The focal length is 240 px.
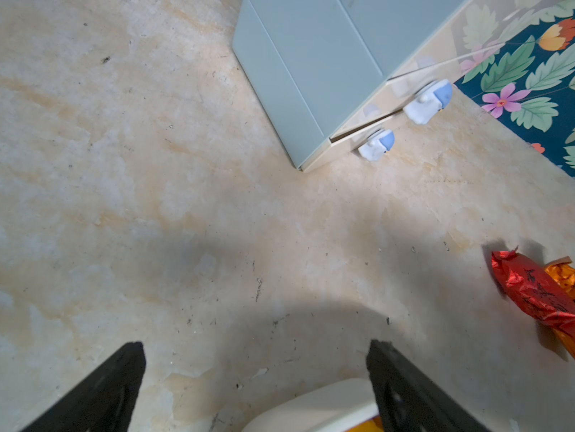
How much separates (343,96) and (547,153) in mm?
522

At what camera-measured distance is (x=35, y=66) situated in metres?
0.158

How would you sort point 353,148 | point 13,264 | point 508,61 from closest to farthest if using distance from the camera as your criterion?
point 13,264 → point 353,148 → point 508,61

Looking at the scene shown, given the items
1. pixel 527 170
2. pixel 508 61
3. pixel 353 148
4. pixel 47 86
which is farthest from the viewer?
pixel 527 170

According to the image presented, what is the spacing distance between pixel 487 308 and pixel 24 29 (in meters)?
0.490

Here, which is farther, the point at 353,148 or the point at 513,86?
the point at 513,86

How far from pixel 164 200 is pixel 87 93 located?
0.096 metres

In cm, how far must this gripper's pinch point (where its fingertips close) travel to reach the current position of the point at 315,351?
11.2

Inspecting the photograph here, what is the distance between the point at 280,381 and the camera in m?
0.174

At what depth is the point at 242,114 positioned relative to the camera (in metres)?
0.220

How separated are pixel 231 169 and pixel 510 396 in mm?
348

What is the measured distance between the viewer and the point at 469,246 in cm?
30.7

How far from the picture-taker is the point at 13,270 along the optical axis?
12.6cm

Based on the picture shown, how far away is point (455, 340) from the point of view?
256 mm

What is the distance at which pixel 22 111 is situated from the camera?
14.7cm

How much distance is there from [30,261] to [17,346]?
0.144ft

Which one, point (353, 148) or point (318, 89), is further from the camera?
point (353, 148)

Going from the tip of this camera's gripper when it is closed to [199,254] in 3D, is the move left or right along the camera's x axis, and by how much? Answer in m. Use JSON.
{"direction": "left", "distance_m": 0.056}

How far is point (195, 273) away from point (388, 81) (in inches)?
6.45

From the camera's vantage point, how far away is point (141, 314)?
148mm

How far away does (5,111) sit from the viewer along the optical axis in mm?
143

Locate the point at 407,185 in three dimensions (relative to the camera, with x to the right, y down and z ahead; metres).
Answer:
(0.135, -0.033, 0.290)

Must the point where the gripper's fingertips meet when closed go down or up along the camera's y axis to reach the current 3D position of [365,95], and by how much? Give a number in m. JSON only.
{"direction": "up", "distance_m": 0.116}

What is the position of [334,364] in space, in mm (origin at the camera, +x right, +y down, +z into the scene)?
(36, 110, 195)

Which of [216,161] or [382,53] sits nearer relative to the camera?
[382,53]

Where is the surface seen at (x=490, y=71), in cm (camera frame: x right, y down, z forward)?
(30.7, -20.6, 40.2)

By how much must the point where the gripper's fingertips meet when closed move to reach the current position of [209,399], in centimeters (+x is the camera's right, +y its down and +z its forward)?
(-4.1, 6.1, 5.8)
